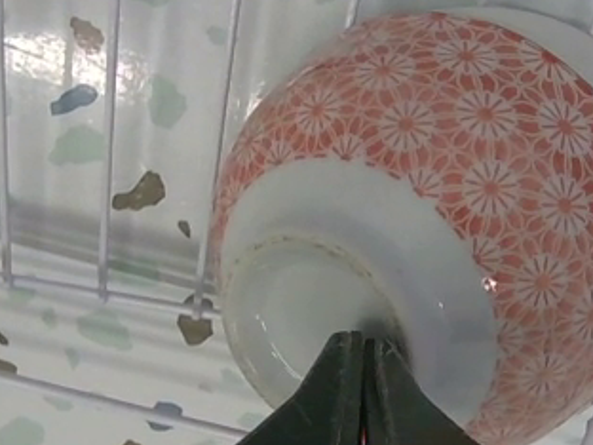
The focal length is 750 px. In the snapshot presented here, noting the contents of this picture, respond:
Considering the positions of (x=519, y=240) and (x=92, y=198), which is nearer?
(x=519, y=240)

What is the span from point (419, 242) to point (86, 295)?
0.156m

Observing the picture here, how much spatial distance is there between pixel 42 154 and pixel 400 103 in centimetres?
13.4

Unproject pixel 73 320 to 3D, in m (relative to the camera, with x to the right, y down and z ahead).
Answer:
(-0.077, 0.034, 0.266)

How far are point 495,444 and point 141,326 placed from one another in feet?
0.475

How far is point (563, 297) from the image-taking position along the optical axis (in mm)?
141

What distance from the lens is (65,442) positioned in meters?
0.291

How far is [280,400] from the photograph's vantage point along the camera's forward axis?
0.521 ft

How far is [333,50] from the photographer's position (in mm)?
168

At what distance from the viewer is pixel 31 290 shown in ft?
0.863

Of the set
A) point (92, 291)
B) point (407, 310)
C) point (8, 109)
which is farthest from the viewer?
point (92, 291)

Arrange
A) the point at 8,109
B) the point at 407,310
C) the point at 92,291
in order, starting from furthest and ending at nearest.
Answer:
the point at 92,291 > the point at 8,109 > the point at 407,310

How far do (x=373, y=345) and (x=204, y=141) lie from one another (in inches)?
4.53

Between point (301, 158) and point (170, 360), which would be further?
point (170, 360)

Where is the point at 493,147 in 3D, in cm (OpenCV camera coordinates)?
(3.8, -1.5, 14.3)

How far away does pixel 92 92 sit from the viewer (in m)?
0.229

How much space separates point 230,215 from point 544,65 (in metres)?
0.074

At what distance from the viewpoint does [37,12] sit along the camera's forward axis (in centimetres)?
22.1

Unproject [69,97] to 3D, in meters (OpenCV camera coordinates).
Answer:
(-0.067, -0.037, 0.231)

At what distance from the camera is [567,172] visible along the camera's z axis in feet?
0.474

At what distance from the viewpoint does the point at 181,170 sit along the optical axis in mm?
235

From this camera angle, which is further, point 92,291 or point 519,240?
point 92,291

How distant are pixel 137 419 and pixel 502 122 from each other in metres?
0.191
